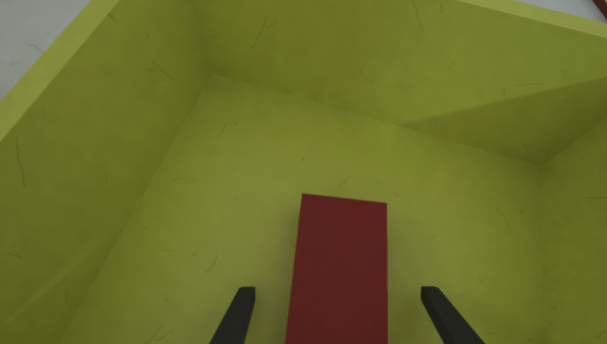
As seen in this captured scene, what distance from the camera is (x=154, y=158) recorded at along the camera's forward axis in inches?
6.04

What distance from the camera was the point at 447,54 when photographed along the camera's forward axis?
0.134 meters

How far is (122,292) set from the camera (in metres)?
0.136

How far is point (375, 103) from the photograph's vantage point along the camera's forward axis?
168mm

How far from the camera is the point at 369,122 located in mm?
177

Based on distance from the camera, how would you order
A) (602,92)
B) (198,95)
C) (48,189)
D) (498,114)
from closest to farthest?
(48,189)
(602,92)
(498,114)
(198,95)

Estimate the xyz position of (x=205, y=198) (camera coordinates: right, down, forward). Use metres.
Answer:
(-0.041, 0.011, 0.154)

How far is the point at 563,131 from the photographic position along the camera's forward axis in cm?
14.9

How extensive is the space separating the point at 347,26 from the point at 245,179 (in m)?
0.075

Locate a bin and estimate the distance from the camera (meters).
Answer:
[282,105], 0.179 meters

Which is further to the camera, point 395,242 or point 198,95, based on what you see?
point 198,95

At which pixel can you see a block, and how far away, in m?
(339, 276), 0.126 m

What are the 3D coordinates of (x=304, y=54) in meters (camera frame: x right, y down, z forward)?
(0.000, -0.050, 0.155)

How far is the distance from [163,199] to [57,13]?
0.135 metres

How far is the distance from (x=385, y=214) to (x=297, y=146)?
53mm

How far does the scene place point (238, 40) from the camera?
0.160 meters

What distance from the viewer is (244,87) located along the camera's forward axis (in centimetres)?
18.3

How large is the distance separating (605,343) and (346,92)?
0.419 ft

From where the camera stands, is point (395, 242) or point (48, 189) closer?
point (48, 189)
